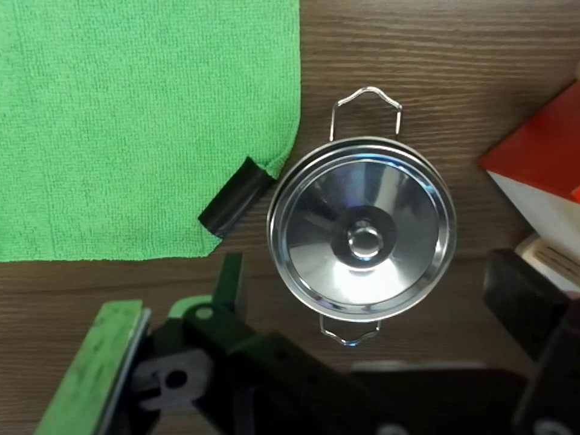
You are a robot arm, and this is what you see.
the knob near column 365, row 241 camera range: 24.5 centimetres.
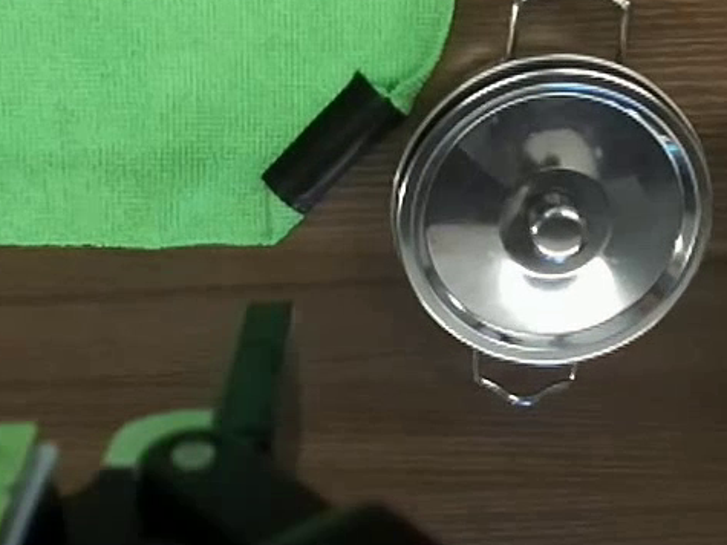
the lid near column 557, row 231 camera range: 36.6 centimetres.
